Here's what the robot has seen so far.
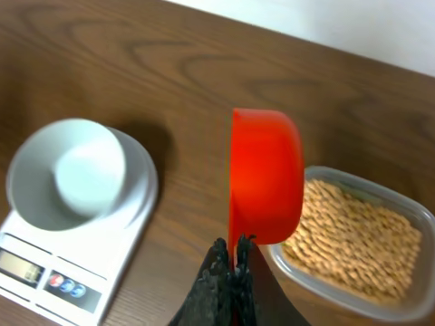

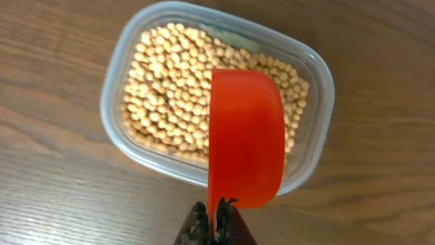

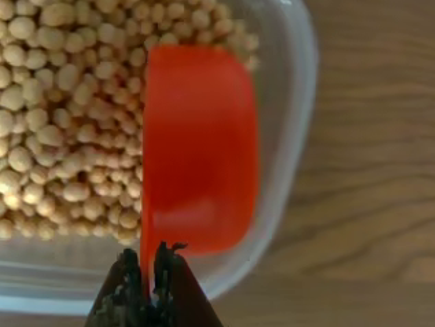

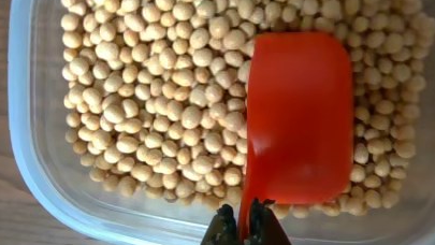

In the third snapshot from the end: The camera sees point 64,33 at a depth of 26.7 cm.
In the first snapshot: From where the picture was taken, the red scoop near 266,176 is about 10.3 cm away.
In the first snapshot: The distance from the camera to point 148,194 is 34.9 cm.
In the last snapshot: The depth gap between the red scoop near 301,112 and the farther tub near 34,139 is 2.5 cm.
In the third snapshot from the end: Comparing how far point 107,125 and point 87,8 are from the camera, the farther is point 87,8.
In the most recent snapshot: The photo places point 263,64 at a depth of 11.3 cm.
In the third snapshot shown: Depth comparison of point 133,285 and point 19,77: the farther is point 19,77.
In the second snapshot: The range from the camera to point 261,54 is 23.9 cm.
